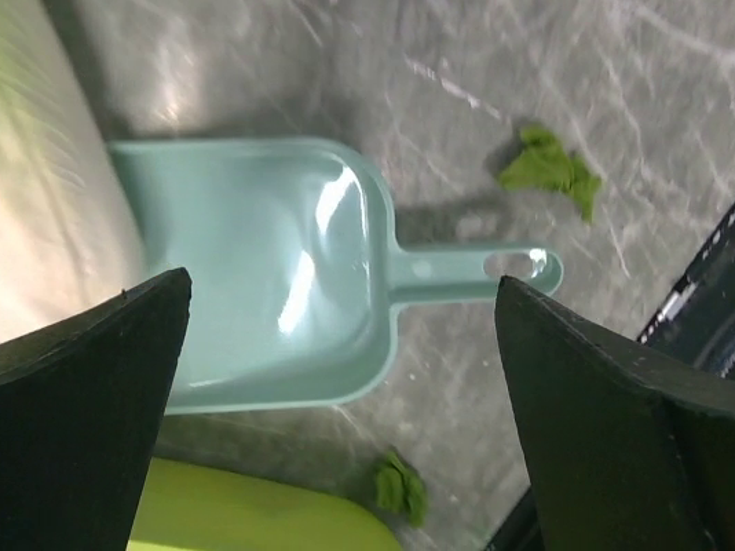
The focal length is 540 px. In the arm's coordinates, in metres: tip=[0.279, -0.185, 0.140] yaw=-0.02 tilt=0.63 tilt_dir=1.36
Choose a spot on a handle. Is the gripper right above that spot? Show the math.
Handle: pixel (445, 274)
Where the gripper would land: (319, 194)
Gap right in the picture ≈ 0.059 m
Gap up in the picture ≈ -0.034 m
Picture right, in the arm's axes = (cos(yaw), sin(yaw)) = (cos(-0.02), sin(-0.02)) = (1.000, -0.020)
Picture up, in the arm's axes = (-sin(yaw), cos(yaw)) = (0.020, 1.000)
Move = gap right × picture right + gap up × picture up = 0.059 × (1.000, -0.020) + (-0.034) × (0.020, 1.000) = (0.058, -0.035) m
Target = tip + move = (0.279, -0.185) + (0.058, -0.035) = (0.337, -0.220) m
Distance to move = √(0.058² + (-0.035)²) = 0.068 m
Lined up (within 0.02 m)? 0.068 ≥ 0.02, so no
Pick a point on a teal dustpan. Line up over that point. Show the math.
Teal dustpan: pixel (280, 226)
Where the gripper would land: (319, 194)
Gap right in the picture ≈ -0.020 m
Gap up in the picture ≈ -0.016 m
Picture right, in the arm's axes = (cos(yaw), sin(yaw)) = (cos(-0.02), sin(-0.02)) = (1.000, -0.020)
Picture up, in the arm's axes = (-sin(yaw), cos(yaw)) = (0.020, 1.000)
Move = gap right × picture right + gap up × picture up = -0.020 × (1.000, -0.020) + (-0.016) × (0.020, 1.000) = (-0.020, -0.016) m
Target = tip + move = (0.279, -0.185) + (-0.020, -0.016) = (0.259, -0.201) m
Distance to move = √((-0.020)² + (-0.016)²) = 0.026 m
Lined up already (within 0.02 m)? 0.026 ≥ 0.02, so no
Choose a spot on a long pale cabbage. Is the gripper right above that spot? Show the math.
Long pale cabbage: pixel (32, 237)
Where the gripper would land: (319, 194)
Gap right in the picture ≈ -0.106 m
Gap up in the picture ≈ 0.001 m
Picture right, in the arm's axes = (cos(yaw), sin(yaw)) = (cos(-0.02), sin(-0.02)) = (1.000, -0.020)
Picture up, in the arm's axes = (-sin(yaw), cos(yaw)) = (0.020, 1.000)
Move = gap right × picture right + gap up × picture up = -0.106 × (1.000, -0.020) + 0.001 × (0.020, 1.000) = (-0.106, 0.003) m
Target = tip + move = (0.279, -0.185) + (-0.106, 0.003) = (0.173, -0.182) m
Distance to move = √((-0.106)² + 0.003²) = 0.106 m
Lined up (within 0.02 m)? 0.106 ≥ 0.02, so no
